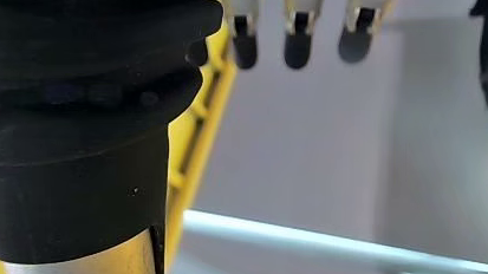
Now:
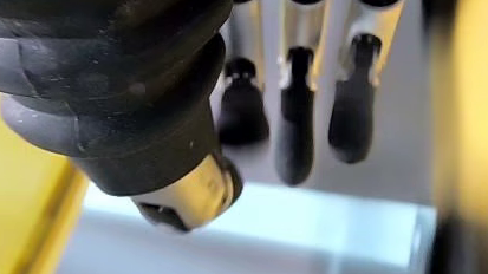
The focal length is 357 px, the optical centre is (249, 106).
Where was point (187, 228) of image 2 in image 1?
on the gripper
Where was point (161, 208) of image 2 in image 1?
on the gripper
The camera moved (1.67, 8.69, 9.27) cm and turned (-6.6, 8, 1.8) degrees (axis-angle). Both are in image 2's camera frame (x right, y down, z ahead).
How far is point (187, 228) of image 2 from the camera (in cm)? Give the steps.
Match in image 1: it moves with the camera, so can't triangulate
Depth by eye ≈ 11.1 cm
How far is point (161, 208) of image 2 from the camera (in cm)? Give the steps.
Match in image 1: it moves with the camera, so can't triangulate
Depth by eye ≈ 10.3 cm
